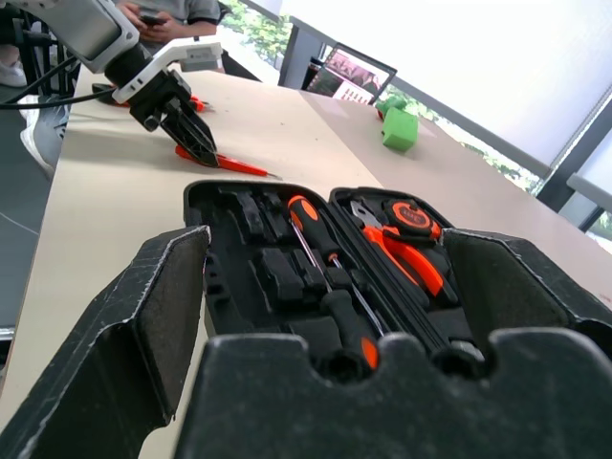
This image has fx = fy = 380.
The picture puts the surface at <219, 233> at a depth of 0.322 m.
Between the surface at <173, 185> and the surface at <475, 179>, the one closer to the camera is the surface at <173, 185>.
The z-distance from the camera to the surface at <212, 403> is 0.042 m.
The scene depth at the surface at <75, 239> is 0.273 m.
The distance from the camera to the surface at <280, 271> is 0.288 m.
